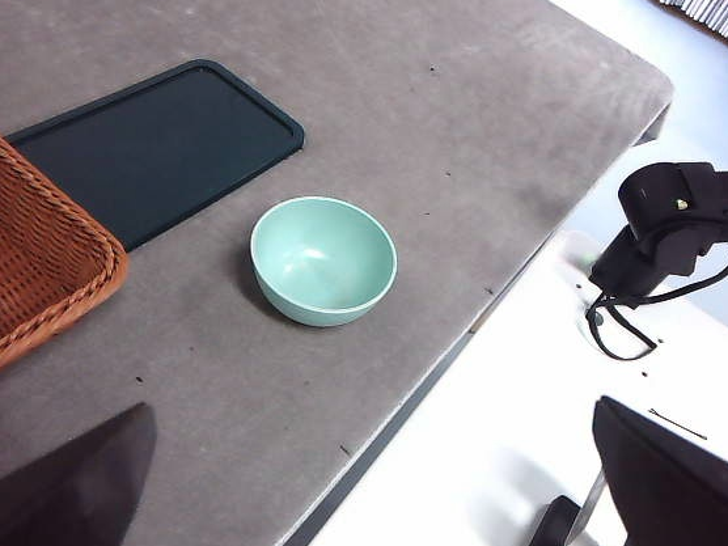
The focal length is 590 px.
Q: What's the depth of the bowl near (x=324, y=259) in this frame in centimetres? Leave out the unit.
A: 53.9
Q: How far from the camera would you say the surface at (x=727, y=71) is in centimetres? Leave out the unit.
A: 290.2
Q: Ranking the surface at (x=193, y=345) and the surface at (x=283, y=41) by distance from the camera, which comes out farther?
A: surface at (x=283, y=41)
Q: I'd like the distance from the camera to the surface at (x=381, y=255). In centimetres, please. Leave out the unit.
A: 51.5
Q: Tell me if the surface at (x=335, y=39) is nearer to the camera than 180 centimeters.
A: yes
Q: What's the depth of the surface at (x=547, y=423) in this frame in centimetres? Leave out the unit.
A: 49.9
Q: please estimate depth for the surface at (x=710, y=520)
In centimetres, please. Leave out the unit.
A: 8.4
